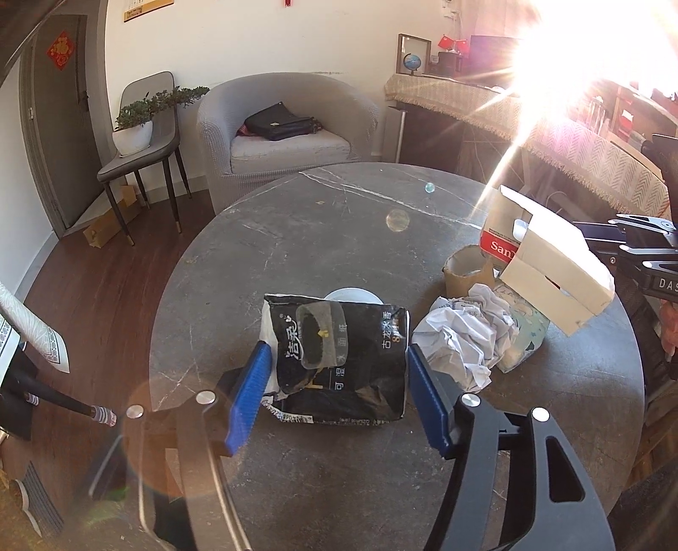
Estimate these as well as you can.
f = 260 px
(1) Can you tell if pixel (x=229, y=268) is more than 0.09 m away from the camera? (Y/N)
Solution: Y
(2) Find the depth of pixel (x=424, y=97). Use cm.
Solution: 105.1 cm
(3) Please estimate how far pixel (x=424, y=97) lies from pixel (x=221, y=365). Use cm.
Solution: 145.3 cm
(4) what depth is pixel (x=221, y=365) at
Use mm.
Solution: 130 mm
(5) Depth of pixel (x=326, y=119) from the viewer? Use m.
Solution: 1.059 m
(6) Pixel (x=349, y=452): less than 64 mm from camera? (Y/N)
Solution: N
